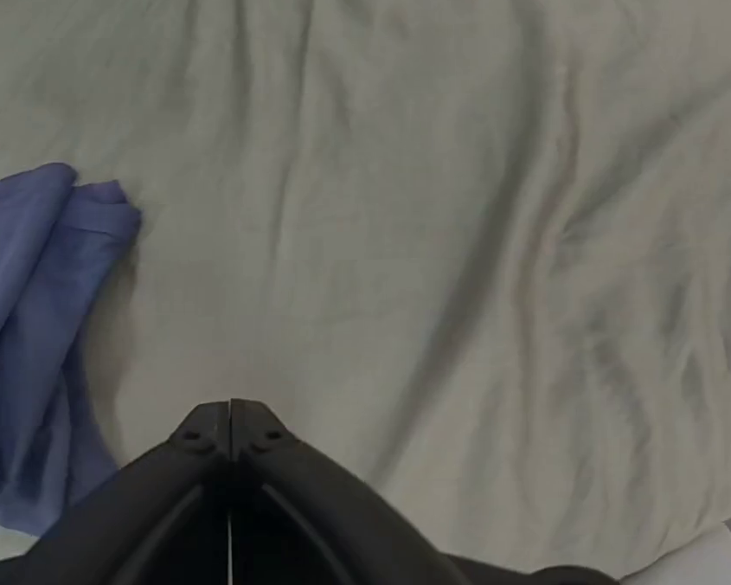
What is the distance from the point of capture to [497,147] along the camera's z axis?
0.236 meters

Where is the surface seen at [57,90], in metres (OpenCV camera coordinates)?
(-0.205, -0.135, 0.265)

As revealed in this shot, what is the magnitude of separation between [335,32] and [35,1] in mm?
305

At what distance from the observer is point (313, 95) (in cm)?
25.1

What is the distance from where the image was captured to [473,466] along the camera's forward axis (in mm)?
181

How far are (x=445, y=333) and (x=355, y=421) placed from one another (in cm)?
4.9

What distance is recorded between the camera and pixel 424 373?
0.195 m

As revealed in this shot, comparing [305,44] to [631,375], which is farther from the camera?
[305,44]

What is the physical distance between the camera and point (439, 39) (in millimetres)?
268

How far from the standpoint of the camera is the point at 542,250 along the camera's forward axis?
8.44 inches

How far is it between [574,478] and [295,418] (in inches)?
4.43

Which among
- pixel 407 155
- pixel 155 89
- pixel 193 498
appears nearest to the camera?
pixel 193 498

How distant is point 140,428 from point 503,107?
0.233 m

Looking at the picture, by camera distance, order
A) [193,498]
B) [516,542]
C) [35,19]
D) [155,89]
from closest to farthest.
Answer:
[193,498], [516,542], [155,89], [35,19]

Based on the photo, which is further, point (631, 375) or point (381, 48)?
point (381, 48)

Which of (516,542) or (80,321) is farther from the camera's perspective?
(80,321)

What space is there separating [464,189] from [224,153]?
0.122m

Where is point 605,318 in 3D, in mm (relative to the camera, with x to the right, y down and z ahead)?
(105, 14, 202)

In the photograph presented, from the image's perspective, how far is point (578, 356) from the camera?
0.197 metres

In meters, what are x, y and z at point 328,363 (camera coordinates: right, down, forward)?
(-0.014, 0.029, 0.197)

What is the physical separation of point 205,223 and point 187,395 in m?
0.083

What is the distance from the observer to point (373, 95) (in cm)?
25.1

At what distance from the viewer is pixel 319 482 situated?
79mm
